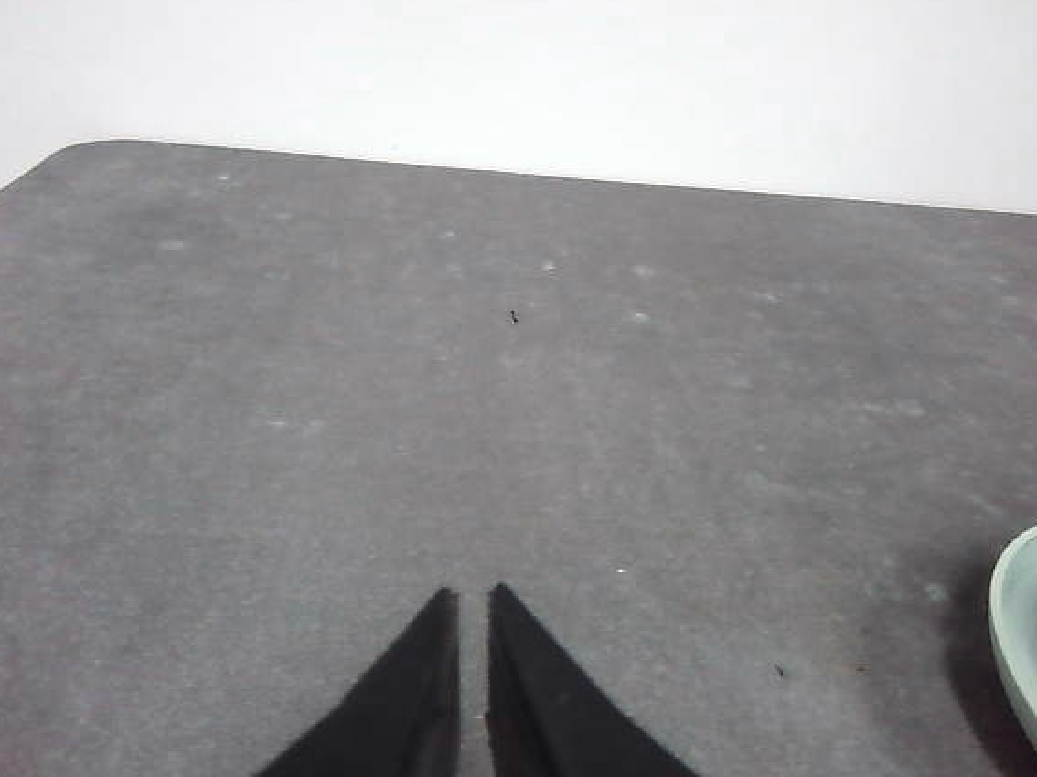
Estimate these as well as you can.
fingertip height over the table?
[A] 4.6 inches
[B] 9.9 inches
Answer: [A] 4.6 inches
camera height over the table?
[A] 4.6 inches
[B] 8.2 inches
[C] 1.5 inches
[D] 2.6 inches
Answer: [B] 8.2 inches
